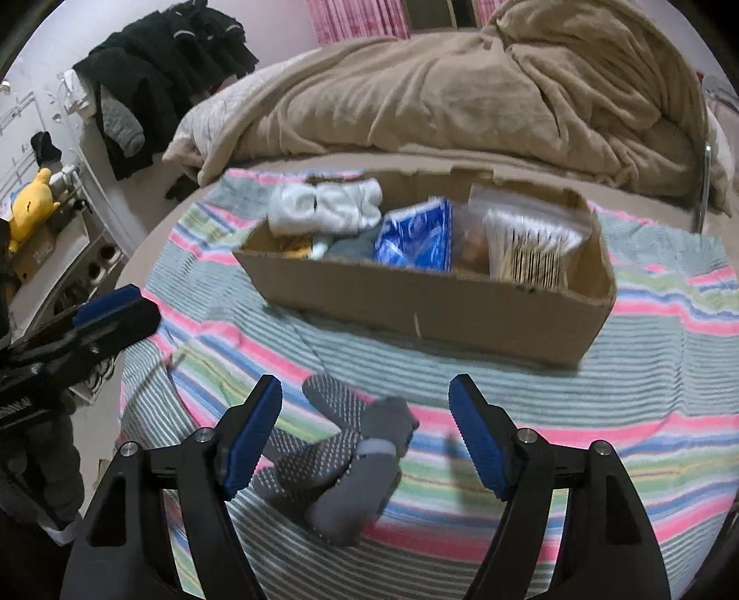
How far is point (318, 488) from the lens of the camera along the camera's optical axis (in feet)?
0.416

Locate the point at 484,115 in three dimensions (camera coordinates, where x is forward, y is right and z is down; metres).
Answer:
(0.351, 0.190, -0.298)

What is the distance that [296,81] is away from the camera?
48.7 cm

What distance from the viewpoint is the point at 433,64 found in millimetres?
365

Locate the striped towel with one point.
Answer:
[647, 383]

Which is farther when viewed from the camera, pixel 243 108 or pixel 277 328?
pixel 243 108

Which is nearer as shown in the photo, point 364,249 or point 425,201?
point 364,249

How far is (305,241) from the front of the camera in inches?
9.70

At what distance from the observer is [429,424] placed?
16.7 centimetres

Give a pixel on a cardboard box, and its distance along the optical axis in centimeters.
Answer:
[429,300], 15.4 centimeters

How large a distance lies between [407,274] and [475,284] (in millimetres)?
35

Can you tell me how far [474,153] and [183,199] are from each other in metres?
1.796

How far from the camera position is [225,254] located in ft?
1.112

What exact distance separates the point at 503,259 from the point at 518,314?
0.036 m

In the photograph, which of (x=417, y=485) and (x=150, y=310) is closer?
(x=150, y=310)

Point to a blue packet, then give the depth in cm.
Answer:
[415, 240], 19.6 cm

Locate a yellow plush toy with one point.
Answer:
(33, 203)

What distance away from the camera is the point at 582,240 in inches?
5.42

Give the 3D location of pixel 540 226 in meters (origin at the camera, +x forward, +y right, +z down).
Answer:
(0.143, 0.105, -0.046)

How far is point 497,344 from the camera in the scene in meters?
0.160

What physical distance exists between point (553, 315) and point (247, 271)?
21.5 centimetres
